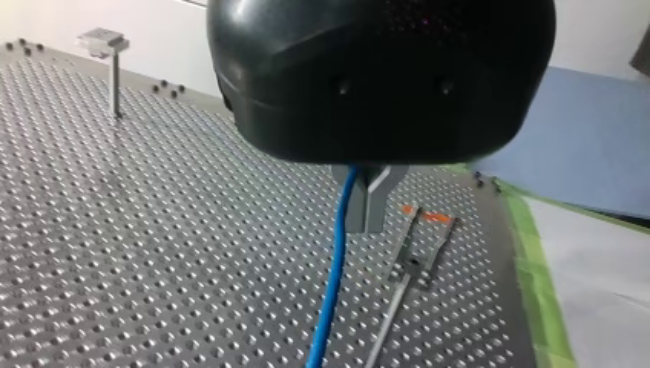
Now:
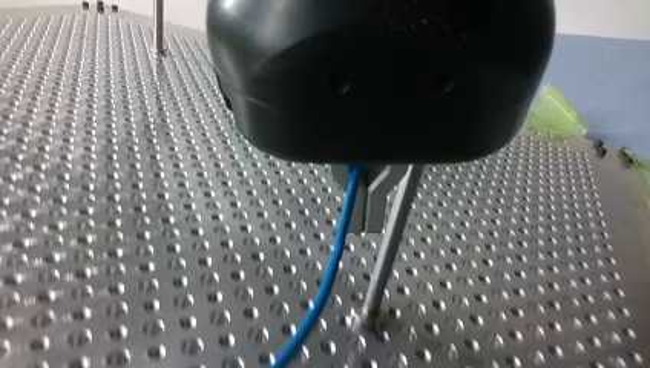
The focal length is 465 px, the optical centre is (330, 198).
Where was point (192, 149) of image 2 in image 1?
[197, 239]
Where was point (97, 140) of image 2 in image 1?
[123, 244]
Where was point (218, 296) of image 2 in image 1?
out of view
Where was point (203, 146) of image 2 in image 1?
[204, 234]
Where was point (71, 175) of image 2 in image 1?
[126, 288]
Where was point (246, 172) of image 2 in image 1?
[246, 257]
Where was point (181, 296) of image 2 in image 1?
out of view
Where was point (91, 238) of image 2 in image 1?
[172, 346]
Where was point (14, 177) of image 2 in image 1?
[85, 298]
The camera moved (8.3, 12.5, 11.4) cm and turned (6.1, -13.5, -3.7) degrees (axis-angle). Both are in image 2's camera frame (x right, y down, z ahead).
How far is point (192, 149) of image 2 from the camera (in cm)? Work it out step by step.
Match in image 1: (197, 239)
Lens distortion: small
Corrected for the turn = (197, 239) rotated by (-6.1, 13.5, 3.7) degrees = (305, 282)
Parallax in y = 282 − 149 = 133 px
Pixels from centre = 282 − 198 = 84 px
Depth = (focal length × move down − pixels from centre × move ahead) / parallax = (465 × 12.5 − 84 × 11.4) / 133 = (5812.5 − 957.6) / 133 = 4854.9 / 133 = 36.5 cm
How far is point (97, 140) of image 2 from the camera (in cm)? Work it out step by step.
Match in image 1: (123, 244)
Lens distortion: small
Corrected for the turn = (123, 244) rotated by (-6.1, 13.5, 3.7) degrees = (238, 280)
Parallax in x = 238 − 97 = 141 px
Pixels from centre = 238 − 330 = -92 px
Depth = (focal length × move right − pixels from centre × move ahead) / parallax = (465 × 8.3 − (-92) × 11.4) / 141 = (3859.5 − (-1048.8)) / 141 = 4908.3 / 141 = 34.8 cm
